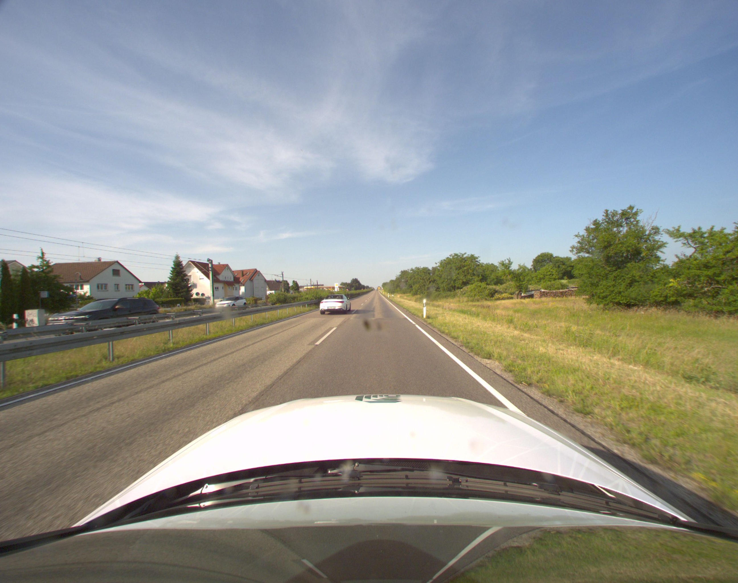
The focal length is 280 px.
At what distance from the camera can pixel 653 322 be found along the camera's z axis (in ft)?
44.2

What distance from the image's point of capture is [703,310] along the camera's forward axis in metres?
14.9

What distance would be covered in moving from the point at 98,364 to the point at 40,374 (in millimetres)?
872

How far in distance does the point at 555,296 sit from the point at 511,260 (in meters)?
8.79

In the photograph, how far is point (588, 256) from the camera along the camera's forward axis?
2062 cm

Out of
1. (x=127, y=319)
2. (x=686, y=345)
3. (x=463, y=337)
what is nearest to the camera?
(x=463, y=337)

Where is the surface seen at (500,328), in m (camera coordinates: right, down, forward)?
(5.55, 1.69, 12.08)

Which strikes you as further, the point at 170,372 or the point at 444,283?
the point at 444,283

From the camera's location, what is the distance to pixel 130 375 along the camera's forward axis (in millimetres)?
5376

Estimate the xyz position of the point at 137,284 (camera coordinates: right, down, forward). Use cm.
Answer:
(-4949, -103, 5780)

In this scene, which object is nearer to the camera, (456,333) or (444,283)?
(456,333)

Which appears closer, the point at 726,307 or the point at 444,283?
the point at 726,307

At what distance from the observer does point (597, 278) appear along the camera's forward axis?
1861cm

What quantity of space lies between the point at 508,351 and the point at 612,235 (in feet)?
51.9

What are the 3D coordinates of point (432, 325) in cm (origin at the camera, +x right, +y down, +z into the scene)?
(257, 157, 1222)

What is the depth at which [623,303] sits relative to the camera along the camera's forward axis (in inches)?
735

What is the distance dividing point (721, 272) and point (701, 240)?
1.92 m

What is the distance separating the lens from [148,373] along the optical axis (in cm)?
554

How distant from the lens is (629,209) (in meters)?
19.6

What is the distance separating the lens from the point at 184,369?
19.0ft

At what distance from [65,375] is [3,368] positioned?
0.81 metres

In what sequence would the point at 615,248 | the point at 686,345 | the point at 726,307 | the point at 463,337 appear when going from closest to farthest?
the point at 463,337 < the point at 686,345 < the point at 726,307 < the point at 615,248

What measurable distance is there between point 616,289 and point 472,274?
46467 mm
